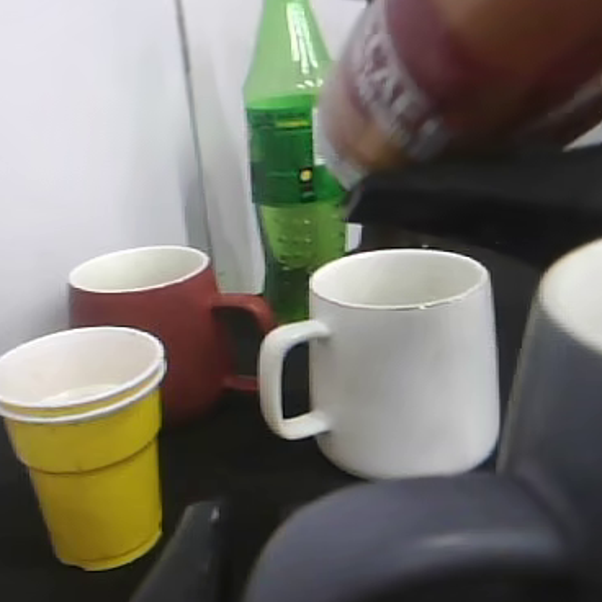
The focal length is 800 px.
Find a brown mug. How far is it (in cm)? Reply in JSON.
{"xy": [159, 292], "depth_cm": 40.5}
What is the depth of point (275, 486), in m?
0.367
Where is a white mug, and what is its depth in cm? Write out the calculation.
Location: (399, 332)
Edge pixels: (259, 363), (496, 363)
Span in the image = 496 - 259 = 237 px
True span: about 10.7 cm
Distance from the camera = focal length * true span / span in the image = 800 * 10.7 / 237 = 36.1 cm
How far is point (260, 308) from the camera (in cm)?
42.1
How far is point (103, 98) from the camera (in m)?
0.496
